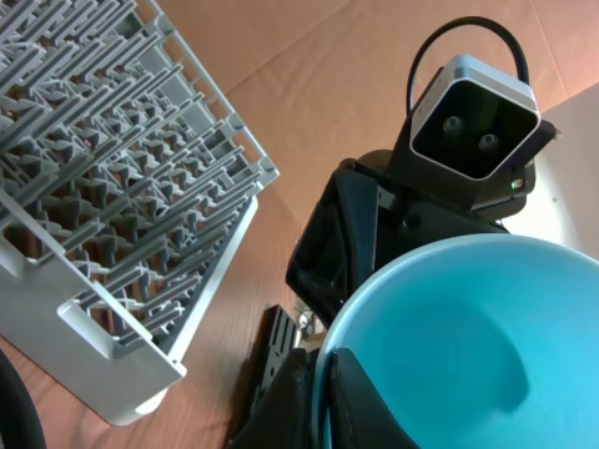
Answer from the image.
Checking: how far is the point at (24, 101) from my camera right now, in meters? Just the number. 0.443
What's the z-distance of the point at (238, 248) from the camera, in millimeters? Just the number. 732
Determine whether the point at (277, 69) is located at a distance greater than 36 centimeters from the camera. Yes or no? yes
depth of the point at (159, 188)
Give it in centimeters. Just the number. 58.4
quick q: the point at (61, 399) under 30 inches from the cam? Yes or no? yes
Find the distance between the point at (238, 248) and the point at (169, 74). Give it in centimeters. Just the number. 31.2
